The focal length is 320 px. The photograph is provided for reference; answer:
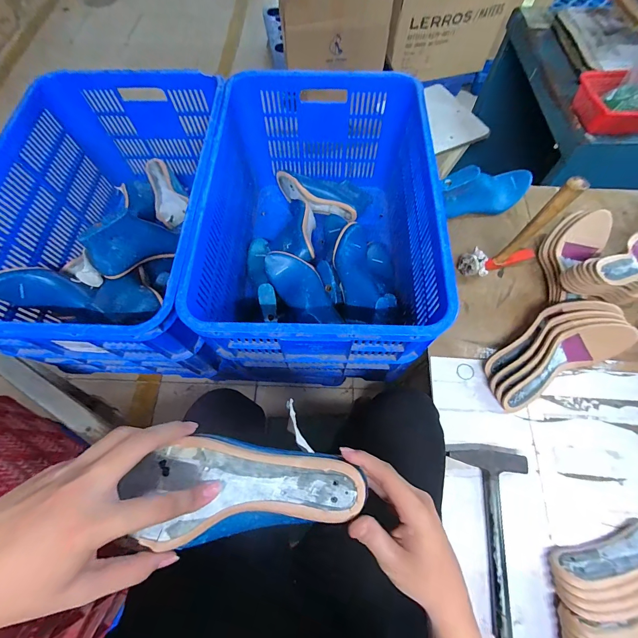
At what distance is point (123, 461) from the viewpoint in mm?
245

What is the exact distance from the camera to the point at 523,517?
19.57 inches

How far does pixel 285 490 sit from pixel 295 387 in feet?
3.376

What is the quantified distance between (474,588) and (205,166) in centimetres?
80.8

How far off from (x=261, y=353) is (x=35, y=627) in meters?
0.491

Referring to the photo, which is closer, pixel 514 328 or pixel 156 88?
pixel 514 328

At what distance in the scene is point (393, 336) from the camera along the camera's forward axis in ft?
1.571

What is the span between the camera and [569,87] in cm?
87.2

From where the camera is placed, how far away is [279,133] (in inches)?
32.92

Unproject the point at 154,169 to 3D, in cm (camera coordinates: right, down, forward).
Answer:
(-43.9, -39.7, 85.3)

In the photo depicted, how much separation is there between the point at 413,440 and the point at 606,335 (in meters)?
0.391

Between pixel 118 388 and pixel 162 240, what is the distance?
96.0 centimetres

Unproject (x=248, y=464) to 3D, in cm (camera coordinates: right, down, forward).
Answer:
(-6.5, 13.4, 29.6)

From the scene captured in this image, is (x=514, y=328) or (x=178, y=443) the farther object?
(x=514, y=328)

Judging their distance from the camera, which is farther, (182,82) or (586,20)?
(586,20)

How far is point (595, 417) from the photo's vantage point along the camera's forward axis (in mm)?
555

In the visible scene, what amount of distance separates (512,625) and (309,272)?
0.652 metres

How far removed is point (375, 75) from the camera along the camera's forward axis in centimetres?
71.7

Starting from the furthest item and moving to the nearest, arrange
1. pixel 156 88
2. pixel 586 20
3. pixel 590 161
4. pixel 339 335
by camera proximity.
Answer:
pixel 586 20, pixel 590 161, pixel 156 88, pixel 339 335

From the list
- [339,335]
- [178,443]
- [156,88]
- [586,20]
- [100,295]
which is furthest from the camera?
[586,20]

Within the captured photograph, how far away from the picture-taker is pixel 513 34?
40.63 inches

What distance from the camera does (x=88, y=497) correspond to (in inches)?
8.77

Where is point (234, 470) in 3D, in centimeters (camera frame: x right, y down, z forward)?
(-7.6, 13.6, 28.8)
